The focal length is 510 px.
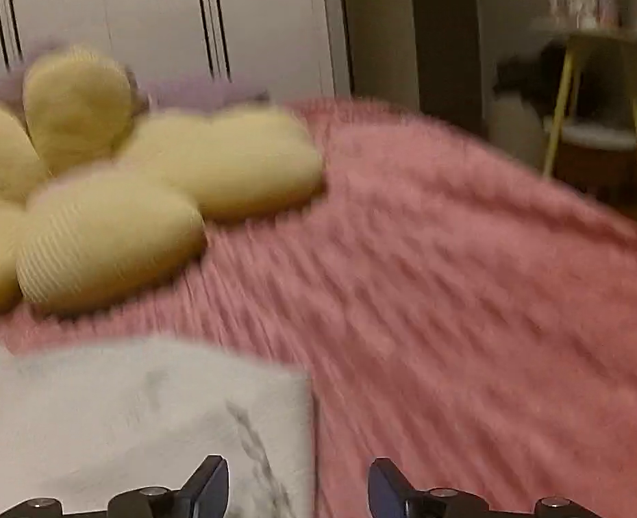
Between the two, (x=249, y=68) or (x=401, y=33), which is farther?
(x=401, y=33)

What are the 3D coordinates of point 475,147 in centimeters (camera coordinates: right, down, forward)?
(19.8, -14.6, 62.1)

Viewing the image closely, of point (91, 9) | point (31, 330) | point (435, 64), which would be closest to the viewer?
point (31, 330)

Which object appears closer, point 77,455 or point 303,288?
point 77,455

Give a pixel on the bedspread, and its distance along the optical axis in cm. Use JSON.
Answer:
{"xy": [529, 366], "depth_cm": 22.7}

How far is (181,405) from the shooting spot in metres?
0.22

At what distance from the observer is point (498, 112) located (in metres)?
2.13

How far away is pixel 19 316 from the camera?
349 millimetres

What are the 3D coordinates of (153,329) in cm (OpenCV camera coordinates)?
(-10.2, 4.2, 30.2)

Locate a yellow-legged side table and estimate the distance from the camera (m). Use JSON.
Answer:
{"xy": [600, 34], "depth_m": 1.454}

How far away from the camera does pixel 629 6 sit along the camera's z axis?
1.58 metres

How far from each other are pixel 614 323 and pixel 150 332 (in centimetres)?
27.2

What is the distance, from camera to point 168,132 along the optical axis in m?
0.67

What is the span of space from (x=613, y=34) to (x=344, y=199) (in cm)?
158.1

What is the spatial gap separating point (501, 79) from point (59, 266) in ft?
7.05

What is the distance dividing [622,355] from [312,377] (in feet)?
0.52

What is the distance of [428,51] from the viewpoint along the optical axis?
347.6 centimetres

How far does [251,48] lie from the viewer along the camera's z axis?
1901 mm

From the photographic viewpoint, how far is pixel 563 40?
1.89 metres
